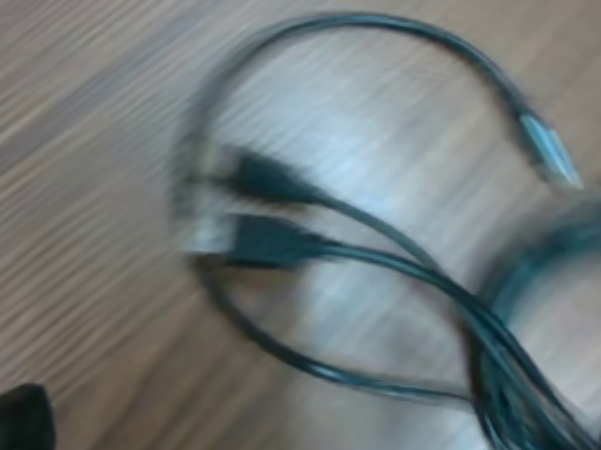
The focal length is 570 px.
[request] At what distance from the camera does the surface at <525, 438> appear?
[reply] 22.1 centimeters or so.
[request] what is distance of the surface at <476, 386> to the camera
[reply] It's about 22.4 centimeters away.
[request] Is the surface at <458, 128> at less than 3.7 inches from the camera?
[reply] no
